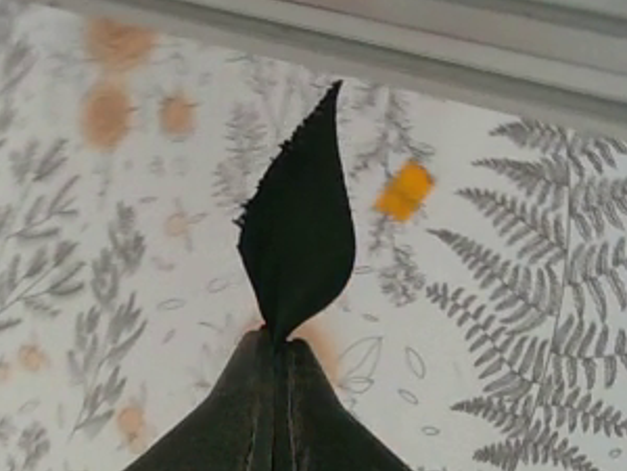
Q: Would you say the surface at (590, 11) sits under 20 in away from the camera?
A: Yes.
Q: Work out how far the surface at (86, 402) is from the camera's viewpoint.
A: 14.7 in.
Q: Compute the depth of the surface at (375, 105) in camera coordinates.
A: 13.1 in.
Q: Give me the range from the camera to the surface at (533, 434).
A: 11.8 in.
